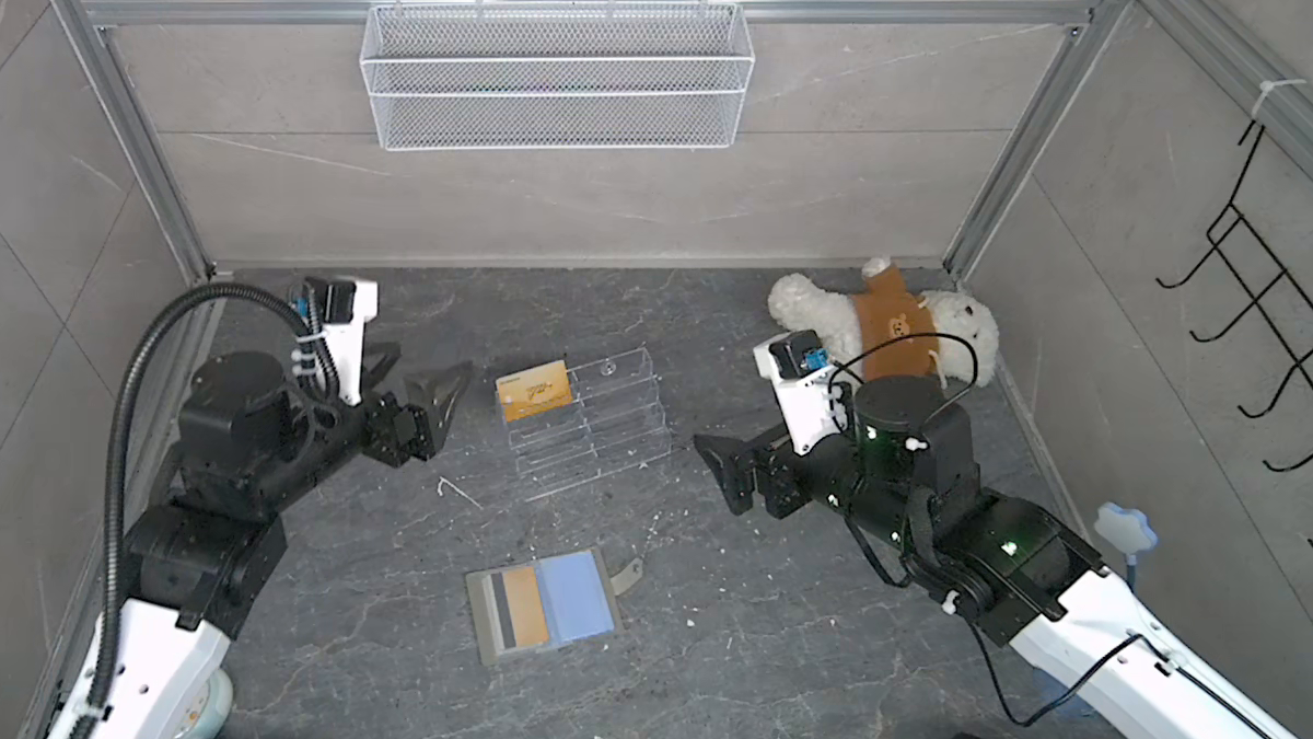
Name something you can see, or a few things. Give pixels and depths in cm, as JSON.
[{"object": "white wire mesh basket", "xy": [465, 87], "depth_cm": 90.0}]
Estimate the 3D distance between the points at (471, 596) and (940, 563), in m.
0.527
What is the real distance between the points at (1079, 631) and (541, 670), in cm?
53.1
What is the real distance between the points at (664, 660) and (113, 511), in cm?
60.9
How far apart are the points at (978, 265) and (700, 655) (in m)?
0.789
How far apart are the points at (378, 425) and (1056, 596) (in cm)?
45.5
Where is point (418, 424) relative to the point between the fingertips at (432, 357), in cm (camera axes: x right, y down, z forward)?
0.1, 4.7, -8.7
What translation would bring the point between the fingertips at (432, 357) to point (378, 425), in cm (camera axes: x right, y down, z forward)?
-2.8, 4.8, -9.1
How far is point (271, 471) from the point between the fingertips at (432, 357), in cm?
18.3
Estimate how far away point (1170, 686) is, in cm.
44.4
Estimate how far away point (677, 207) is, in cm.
118.0
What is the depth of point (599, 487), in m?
0.995
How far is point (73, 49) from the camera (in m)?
0.949
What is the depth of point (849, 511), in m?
0.613
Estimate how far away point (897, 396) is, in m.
0.543
